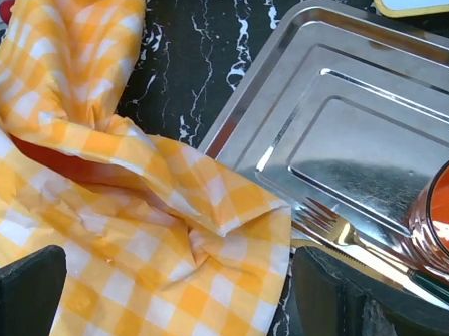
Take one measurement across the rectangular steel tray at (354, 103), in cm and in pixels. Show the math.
True size ≈ 18.4 cm
Opposite edges: (330, 206), (414, 29)
Apparent size = √((414 − 330)² + (206 − 29)²) = 196 px
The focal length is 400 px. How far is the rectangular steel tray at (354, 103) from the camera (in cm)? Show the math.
Distance = focal length × true size ÷ apparent size = 400 × 18.4 ÷ 196 = 37.6 cm
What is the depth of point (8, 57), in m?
0.45
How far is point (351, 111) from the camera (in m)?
0.38
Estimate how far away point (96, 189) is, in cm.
35.1
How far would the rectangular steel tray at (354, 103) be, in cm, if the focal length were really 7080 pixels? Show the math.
Distance = focal length × true size ÷ apparent size = 7080 × 18.4 ÷ 196 = 664.7 cm
